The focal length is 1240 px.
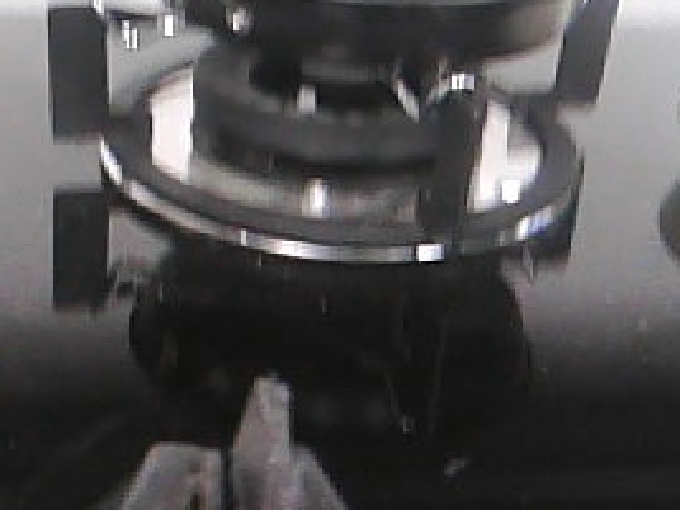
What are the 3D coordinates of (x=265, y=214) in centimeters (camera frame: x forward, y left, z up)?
(40.4, 2.4, 1.3)

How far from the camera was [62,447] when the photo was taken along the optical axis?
305 millimetres

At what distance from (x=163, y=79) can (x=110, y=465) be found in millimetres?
212

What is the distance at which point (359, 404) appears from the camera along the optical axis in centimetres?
33.2

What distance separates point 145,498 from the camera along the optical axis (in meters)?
0.11

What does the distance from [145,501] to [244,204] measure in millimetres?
300

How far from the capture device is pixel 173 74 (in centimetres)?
48.4

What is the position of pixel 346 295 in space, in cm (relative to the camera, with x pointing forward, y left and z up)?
(38.3, -0.2, -1.2)

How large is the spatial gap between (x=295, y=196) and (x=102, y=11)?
0.09 meters

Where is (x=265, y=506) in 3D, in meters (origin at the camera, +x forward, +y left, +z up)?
(0.111, 0.007, -0.022)

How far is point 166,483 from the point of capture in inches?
4.66

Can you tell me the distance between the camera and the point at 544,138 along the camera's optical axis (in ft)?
1.57

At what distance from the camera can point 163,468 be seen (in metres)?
0.12

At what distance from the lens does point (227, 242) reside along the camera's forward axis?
0.40 meters

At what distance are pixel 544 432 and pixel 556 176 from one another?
0.15m

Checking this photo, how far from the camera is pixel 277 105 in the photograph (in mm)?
421
